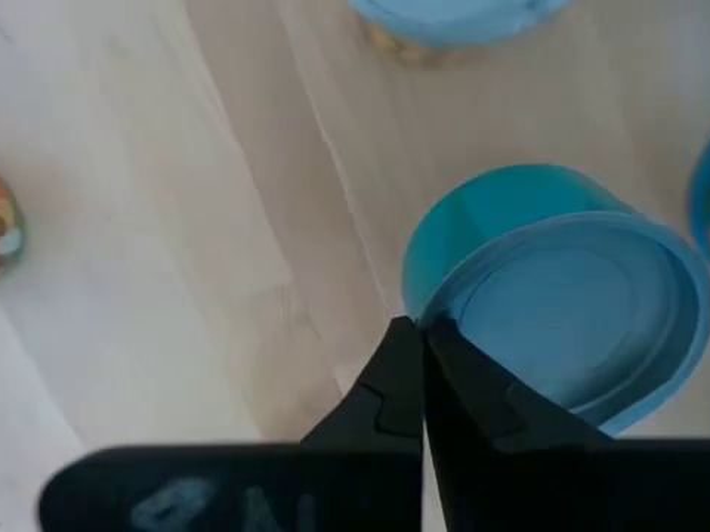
Given the surface at (164, 43) and the surface at (522, 195), return the one farther from the camera.
surface at (164, 43)
Given the teal can at (556, 296) and the surface at (70, 87), return the one farther from the camera.
surface at (70, 87)
Given the surface at (259, 411) and the surface at (114, 84), return the one farther from the camera.
surface at (259, 411)
Given the surface at (244, 37) and the surface at (703, 30), return the one farther from the camera.
surface at (244, 37)
Work out how far the teal can at (556, 296) is from the surface at (70, 87). Give it in millimetres. Digits only.
205
